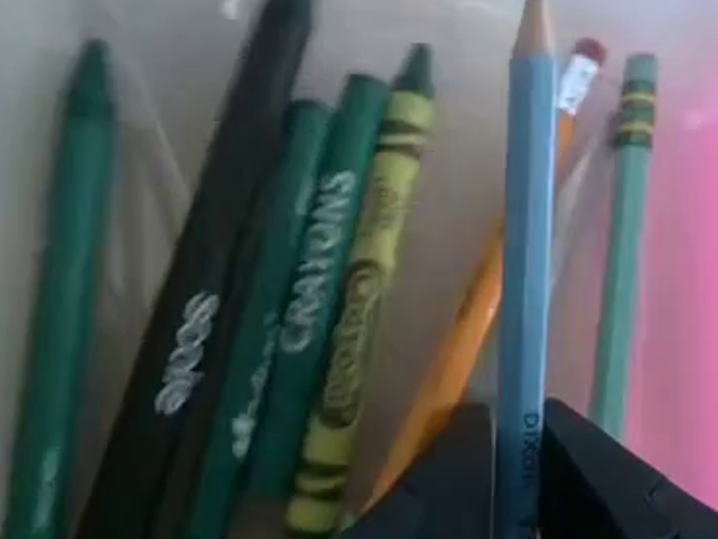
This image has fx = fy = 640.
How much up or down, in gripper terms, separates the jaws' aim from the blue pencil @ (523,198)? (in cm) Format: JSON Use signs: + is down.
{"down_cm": -4.1}

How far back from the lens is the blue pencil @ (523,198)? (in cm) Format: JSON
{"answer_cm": 8.6}

